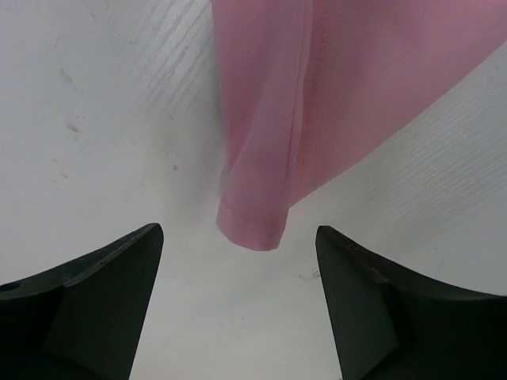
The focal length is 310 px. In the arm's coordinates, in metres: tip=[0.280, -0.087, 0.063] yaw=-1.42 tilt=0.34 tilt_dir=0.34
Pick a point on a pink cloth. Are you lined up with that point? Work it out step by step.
Pink cloth: at (322, 77)
Spot straight below the gripper: (246, 182)
Gap right in the image: about 0.037 m
Gap up in the image: about 0.065 m
Image right, in the arm's axes = (cos(yaw), sin(yaw)) = (cos(-1.42), sin(-1.42)) = (0.150, -0.989)
Image up, in the arm's axes = (-sin(yaw), cos(yaw)) = (0.989, 0.150)
Move = gap right * image right + gap up * image up = 0.037 * (0.150, -0.989) + 0.065 * (0.989, 0.150) = (0.070, -0.027) m
New position = tip + move = (0.280, -0.087) + (0.070, -0.027) = (0.350, -0.114) m
Length of the move = sqrt(0.070^2 + (-0.027)^2) = 0.075 m
Lined up (within 0.02 m)? 0.075 >= 0.02, so no
